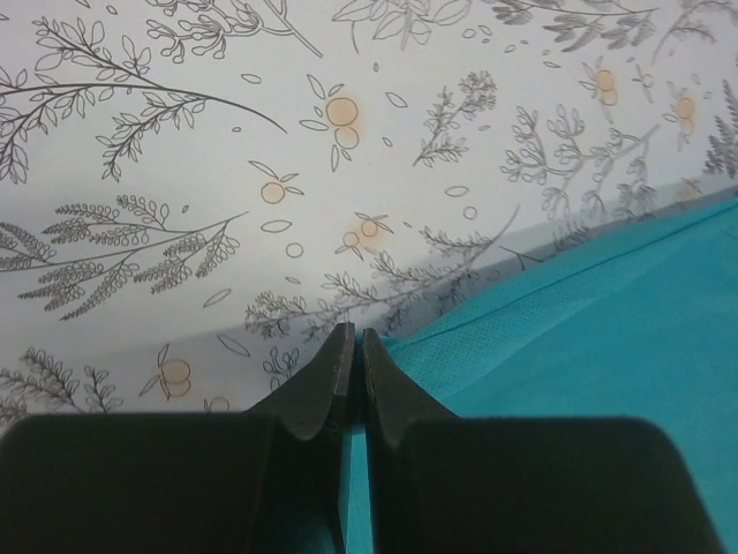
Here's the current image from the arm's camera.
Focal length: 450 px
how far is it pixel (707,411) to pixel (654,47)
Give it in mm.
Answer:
approx. 191 mm
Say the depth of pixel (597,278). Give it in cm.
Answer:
approx. 19.5 cm
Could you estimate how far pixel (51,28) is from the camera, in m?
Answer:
approx. 0.142 m
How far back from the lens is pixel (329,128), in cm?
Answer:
approx. 17.4 cm
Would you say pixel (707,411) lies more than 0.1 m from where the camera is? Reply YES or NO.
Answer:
YES
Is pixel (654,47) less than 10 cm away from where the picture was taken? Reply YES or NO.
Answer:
NO
